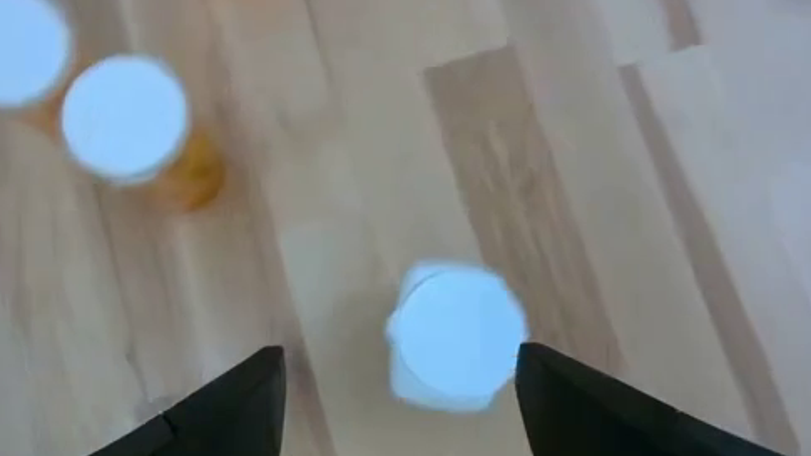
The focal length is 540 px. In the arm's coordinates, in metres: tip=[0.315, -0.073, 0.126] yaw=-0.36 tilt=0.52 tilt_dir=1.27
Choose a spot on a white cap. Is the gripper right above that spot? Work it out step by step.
White cap: at (9, 35)
Going straight down, the gripper lands at: (390, 372)
Error right in the image: about -0.138 m
Error up in the image: about 0.121 m
Image right, in the arm's axes = (cos(yaw), sin(yaw)) = (cos(-0.36), sin(-0.36)) = (0.936, -0.352)
Image up, in the arm's axes = (-sin(yaw), cos(yaw)) = (0.352, 0.936)
Move = error right * image right + error up * image up = -0.138 * (0.936, -0.352) + 0.121 * (0.352, 0.936) = (-0.087, 0.162) m
Goal = tip + move = (0.315, -0.073) + (-0.087, 0.162) = (0.228, 0.089) m
Distance to move = sqrt((-0.087)^2 + 0.162^2) = 0.184 m
Lined up (within 0.02 m)? 0.184 >= 0.02, so no
